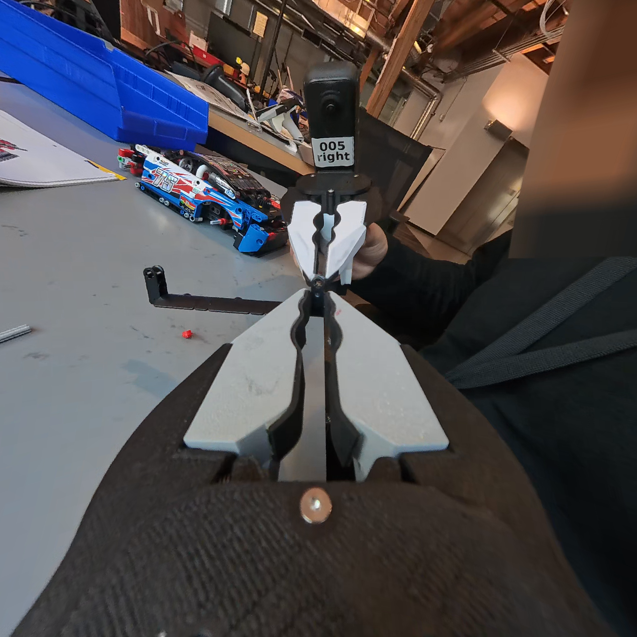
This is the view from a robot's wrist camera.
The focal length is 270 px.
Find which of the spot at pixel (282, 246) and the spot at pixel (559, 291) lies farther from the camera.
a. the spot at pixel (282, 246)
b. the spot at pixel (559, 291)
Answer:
a
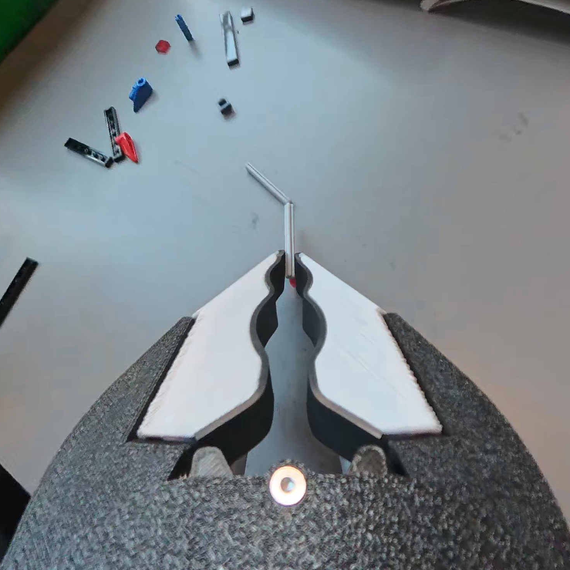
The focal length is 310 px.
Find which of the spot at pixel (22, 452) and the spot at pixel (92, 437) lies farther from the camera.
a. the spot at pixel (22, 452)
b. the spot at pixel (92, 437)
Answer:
a
